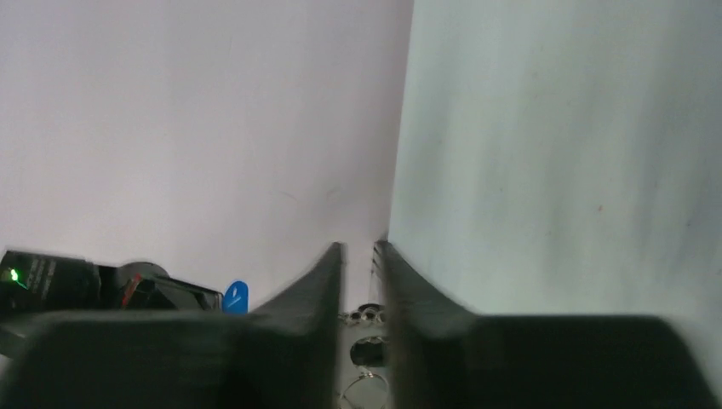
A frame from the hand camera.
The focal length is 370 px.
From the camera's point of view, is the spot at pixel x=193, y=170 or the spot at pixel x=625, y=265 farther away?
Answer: the spot at pixel x=193, y=170
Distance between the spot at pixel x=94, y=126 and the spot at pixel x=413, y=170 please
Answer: roughly 581 millimeters
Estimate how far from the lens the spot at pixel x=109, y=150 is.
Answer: roughly 667 millimeters
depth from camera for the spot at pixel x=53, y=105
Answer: roughly 623 millimeters
